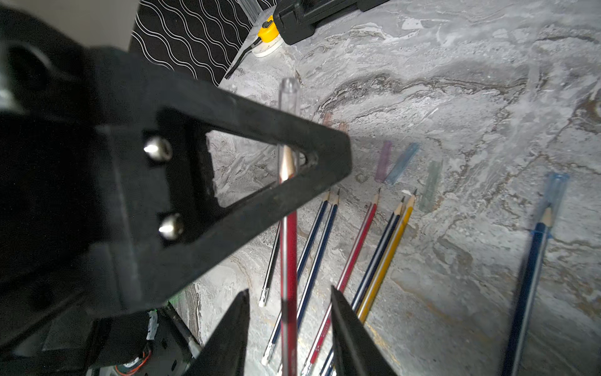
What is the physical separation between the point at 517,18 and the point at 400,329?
1.070 feet

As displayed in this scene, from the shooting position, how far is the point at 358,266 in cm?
20.6

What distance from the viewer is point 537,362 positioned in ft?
0.427

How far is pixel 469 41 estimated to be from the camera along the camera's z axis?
247 mm

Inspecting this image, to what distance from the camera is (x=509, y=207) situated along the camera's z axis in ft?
0.547

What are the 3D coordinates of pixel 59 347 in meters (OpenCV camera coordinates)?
(-0.231, 0.153, 0.210)

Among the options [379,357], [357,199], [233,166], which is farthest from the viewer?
[233,166]

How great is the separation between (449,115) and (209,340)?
27.4 centimetres

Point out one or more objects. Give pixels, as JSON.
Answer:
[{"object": "red pencil", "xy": [288, 261]}]

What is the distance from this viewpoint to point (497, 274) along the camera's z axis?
15.4cm

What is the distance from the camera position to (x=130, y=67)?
0.182 ft

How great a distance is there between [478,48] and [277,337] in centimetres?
36.8

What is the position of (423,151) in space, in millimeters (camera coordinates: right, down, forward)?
(139, -32, 221)

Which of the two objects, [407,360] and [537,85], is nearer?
[407,360]

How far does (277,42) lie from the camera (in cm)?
49.4

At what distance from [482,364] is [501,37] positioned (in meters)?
0.295

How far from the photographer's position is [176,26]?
0.561 meters

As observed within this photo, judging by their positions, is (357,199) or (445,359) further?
(357,199)
